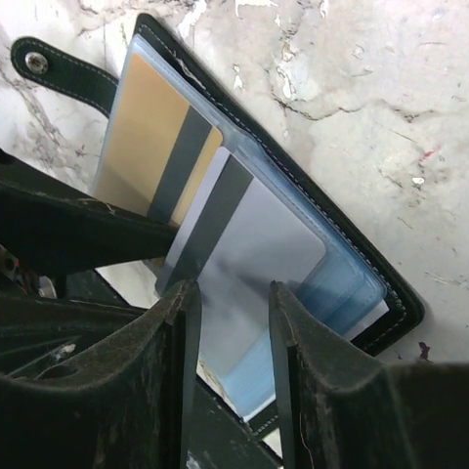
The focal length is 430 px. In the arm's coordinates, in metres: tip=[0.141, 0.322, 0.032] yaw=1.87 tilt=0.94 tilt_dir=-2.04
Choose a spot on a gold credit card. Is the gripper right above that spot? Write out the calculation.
Gold credit card: pixel (164, 141)
Where the gripper would land: (261, 280)
Error right in the image: about -0.052 m
Error up in the image: about 0.049 m
Image right, in the arm's axes = (cos(yaw), sin(yaw)) = (cos(1.87), sin(1.87)) = (-0.295, 0.956)
Image up, in the arm's axes = (-sin(yaw), cos(yaw)) = (-0.956, -0.295)
Move = error right * image right + error up * image up = -0.052 * (-0.295, 0.956) + 0.049 * (-0.956, -0.295) = (-0.032, -0.064) m
Goal = tip + move = (0.141, 0.322) + (-0.032, -0.064) = (0.109, 0.258) m
Distance to move = sqrt((-0.032)^2 + (-0.064)^2) = 0.072 m
Lined up (within 0.02 m)? 0.072 >= 0.02, so no
